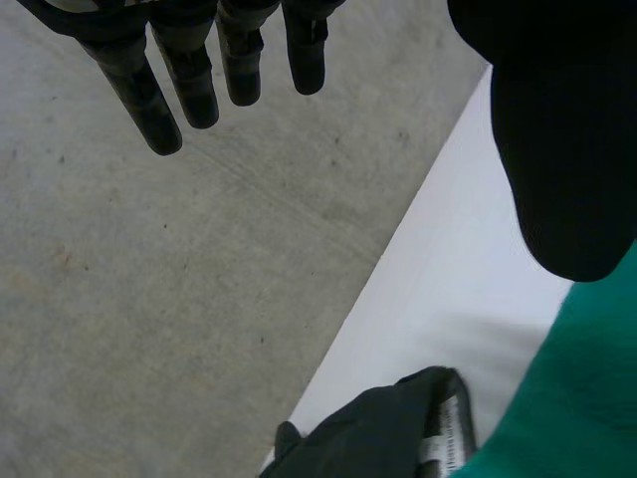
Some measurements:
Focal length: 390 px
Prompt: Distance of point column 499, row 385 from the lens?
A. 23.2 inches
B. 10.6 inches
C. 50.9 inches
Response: B

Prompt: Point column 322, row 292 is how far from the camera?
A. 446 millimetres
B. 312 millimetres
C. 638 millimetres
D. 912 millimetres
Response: C

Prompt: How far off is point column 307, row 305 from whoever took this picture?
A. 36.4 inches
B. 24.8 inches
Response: B

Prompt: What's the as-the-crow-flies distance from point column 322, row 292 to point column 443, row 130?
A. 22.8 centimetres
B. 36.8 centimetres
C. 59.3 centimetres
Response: B

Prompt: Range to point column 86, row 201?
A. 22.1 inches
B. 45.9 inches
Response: A

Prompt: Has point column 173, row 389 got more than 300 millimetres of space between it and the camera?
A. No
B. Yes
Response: B

